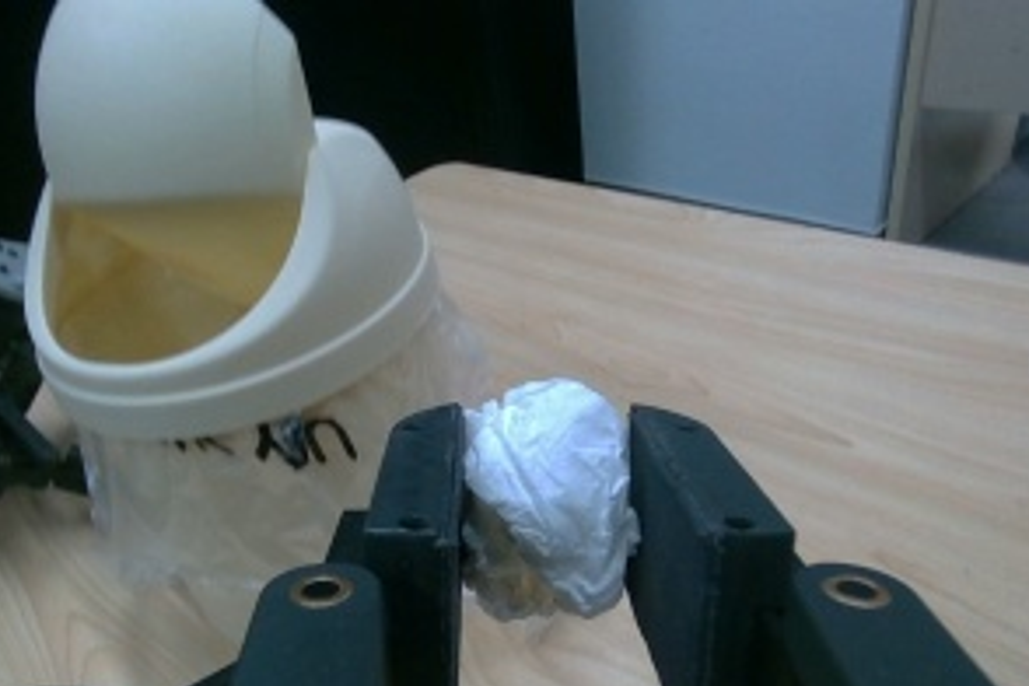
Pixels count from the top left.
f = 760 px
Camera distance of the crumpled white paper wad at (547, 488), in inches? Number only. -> 3.6
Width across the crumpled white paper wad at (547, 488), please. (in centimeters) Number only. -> 1.9
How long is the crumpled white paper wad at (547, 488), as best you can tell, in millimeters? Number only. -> 32
